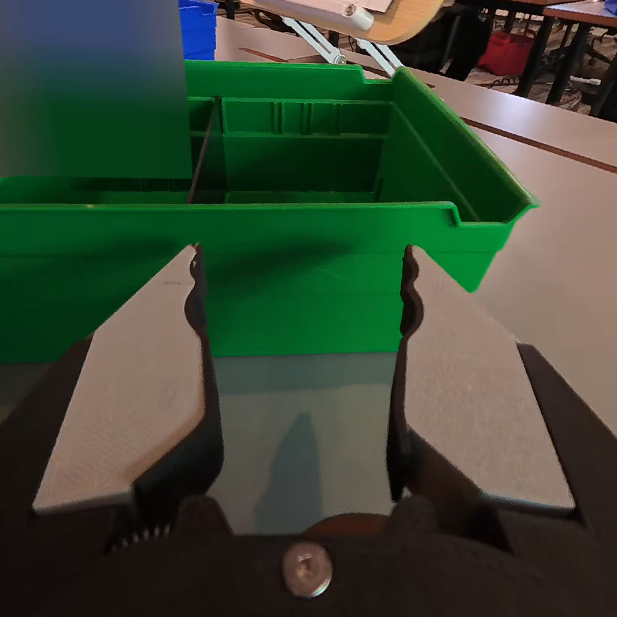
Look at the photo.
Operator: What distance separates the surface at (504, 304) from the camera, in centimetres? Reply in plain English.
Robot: The surface at (504, 304) is at a depth of 27.0 centimetres.
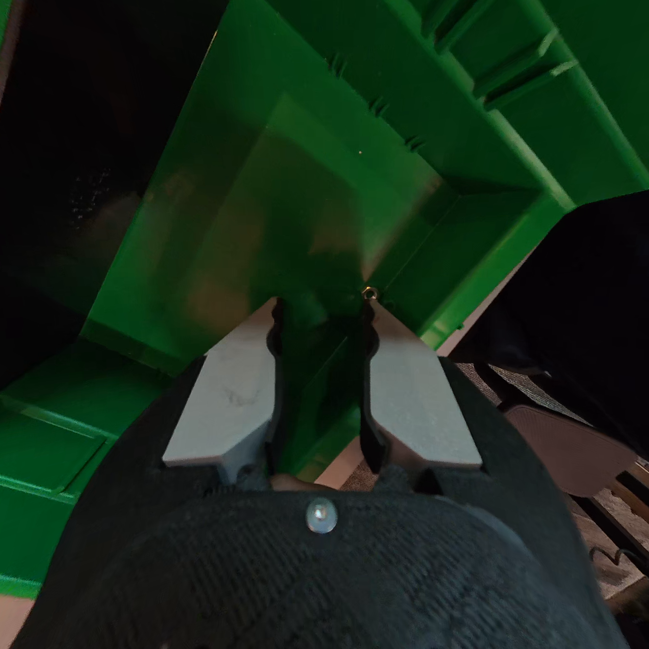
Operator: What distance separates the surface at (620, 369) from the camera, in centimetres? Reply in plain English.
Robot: The surface at (620, 369) is at a depth of 25.2 centimetres.
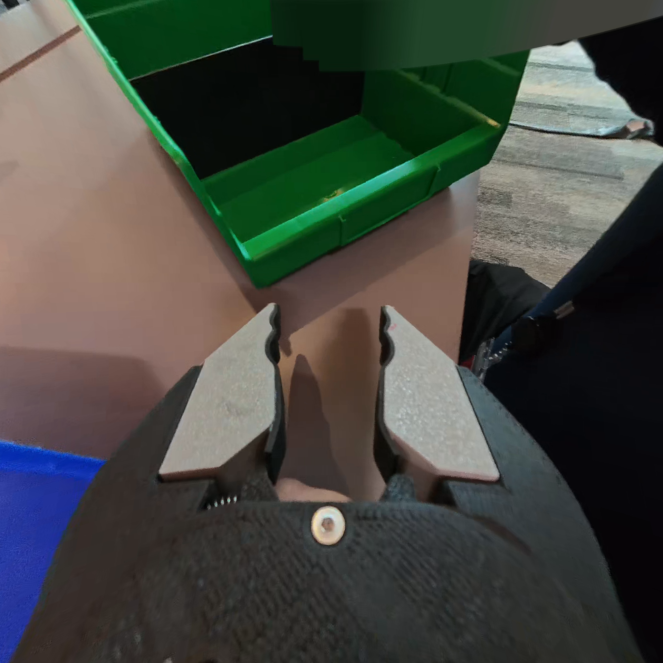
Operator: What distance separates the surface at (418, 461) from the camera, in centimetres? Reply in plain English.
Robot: The surface at (418, 461) is at a depth of 6.5 centimetres.
